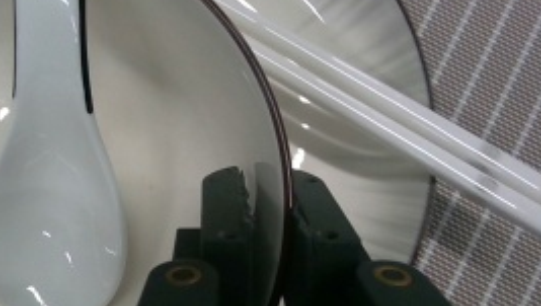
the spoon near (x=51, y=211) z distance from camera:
4.5 in
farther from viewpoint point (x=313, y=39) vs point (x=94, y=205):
point (x=313, y=39)
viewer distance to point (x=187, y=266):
2.6 in
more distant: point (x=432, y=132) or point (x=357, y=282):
point (x=432, y=132)
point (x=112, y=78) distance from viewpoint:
4.6 in
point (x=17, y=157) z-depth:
4.4 in
